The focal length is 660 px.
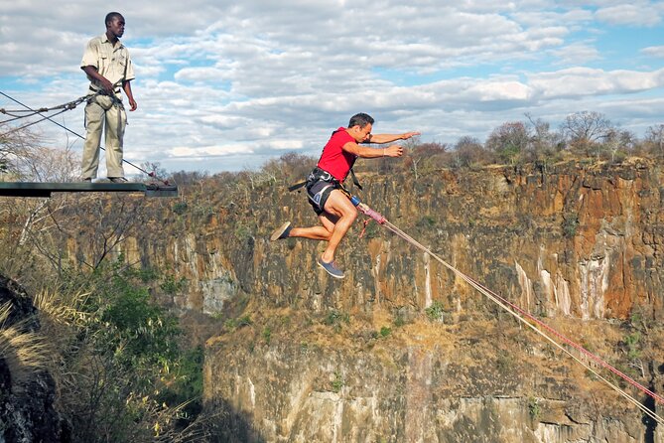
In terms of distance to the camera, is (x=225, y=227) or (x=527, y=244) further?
(x=225, y=227)

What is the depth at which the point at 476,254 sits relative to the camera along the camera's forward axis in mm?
44000

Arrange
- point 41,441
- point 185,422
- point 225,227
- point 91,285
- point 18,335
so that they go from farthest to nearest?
point 225,227
point 185,422
point 91,285
point 18,335
point 41,441

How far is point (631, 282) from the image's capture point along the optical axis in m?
39.4

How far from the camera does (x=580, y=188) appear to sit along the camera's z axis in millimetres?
41750

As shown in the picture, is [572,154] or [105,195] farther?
[105,195]

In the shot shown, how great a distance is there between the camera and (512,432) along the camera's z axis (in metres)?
38.1

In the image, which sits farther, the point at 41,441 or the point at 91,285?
the point at 91,285

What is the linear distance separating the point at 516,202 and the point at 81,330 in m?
35.7

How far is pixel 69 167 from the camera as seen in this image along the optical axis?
64.7 ft

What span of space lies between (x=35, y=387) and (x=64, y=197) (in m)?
15.9

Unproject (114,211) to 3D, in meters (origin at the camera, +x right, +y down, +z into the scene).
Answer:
(-17.37, -0.83, 52.47)

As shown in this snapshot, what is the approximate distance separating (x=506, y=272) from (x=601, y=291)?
587 centimetres

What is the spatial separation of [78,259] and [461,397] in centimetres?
2419

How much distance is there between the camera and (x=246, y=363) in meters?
44.9

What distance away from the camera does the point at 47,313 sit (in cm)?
1195

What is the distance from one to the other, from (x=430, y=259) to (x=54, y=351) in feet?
115

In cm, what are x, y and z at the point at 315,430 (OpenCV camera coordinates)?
(-105, 1296, 4072)

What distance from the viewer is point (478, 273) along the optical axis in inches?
1725

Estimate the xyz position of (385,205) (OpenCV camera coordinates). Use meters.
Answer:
(3.82, -1.17, 46.81)

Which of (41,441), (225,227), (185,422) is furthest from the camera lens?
(225,227)

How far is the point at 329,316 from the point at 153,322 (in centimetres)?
2579

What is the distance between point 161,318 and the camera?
885 inches
